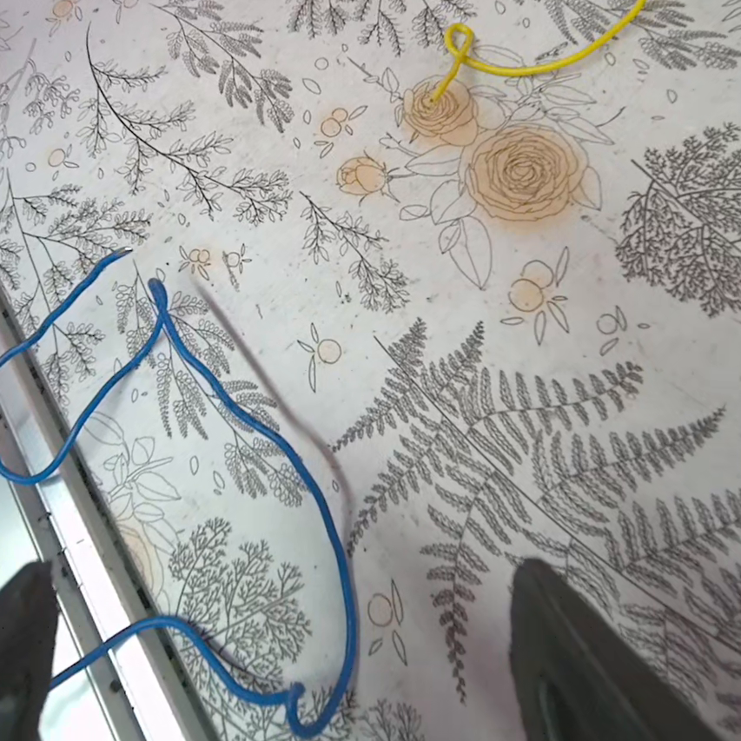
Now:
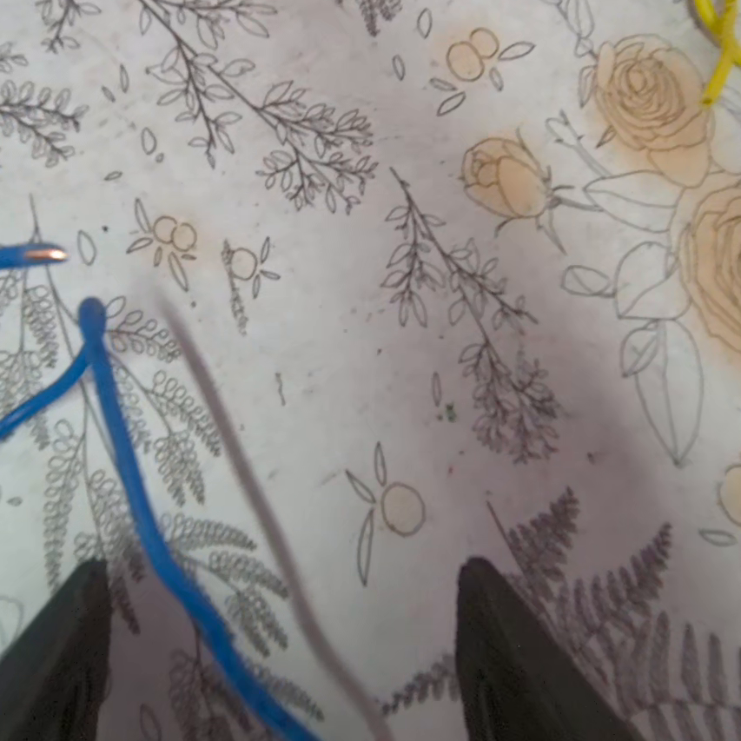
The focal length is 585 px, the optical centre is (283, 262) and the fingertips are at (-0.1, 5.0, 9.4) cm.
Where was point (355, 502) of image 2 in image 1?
[304, 354]
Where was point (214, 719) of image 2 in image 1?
[248, 471]
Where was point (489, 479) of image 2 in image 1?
[373, 325]
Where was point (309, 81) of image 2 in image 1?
[253, 165]
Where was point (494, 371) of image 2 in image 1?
[368, 271]
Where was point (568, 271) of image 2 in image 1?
[402, 210]
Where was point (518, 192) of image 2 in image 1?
[369, 180]
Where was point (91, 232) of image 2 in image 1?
[161, 267]
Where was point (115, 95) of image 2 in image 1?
[163, 204]
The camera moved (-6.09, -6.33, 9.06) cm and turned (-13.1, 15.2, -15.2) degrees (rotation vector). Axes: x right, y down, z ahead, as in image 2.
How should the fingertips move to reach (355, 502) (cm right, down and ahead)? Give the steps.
Same point in image 1: (304, 354)
Lens distortion: small
Without the rotation = (304, 354) rotated by (13.1, -15.2, 15.2) degrees = (140, 202)
Shift in y = 202 - 502 = -300 px
Pixels from centre = 202 - 262 = -60 px
Depth = (focal length * move down - pixels from centre * move ahead) / shift = (585 * (-6.33) - (-60) * 9.06) / (-300) = (-3703.05 - (-543.6)) / (-300) = -3159.45 / (-300) = 10.5 cm
Right of the camera ~ 1.3 cm
Down from the camera ~ 4.0 cm
From the fingertips = (right, down, depth) - fingertips = (1.3, 4.0, 10.5) - (-0.1, 5.0, 9.4) = (1.4, -1.0, 1.1) cm
If I closed now, would that point be between the fingertips? maybe
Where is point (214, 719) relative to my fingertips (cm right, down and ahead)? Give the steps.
Same point in image 1: (248, 471)
Lens distortion: small
Without the rotation = (248, 471) rotated by (13.1, -15.2, 15.2) degrees = (55, 301)
Shift in y = 301 - 719 = -418 px
Pixels from centre = 301 - 262 = 39 px
Depth = (focal length * move down - pixels from centre * move ahead) / shift = (585 * (-6.33) - 39 * 9.06) / (-418) = (-3703.05 - 353.34) / (-418) = -4056.39 / (-418) = 9.7 cm
Right of the camera ~ -1.2 cm
Down from the camera ~ 7.1 cm
From the fingertips = (right, down, depth) - fingertips = (-1.2, 7.1, 9.7) - (-0.1, 5.0, 9.4) = (-1.1, 2.1, 0.3) cm
If I closed now, would that point be between the fingertips? no
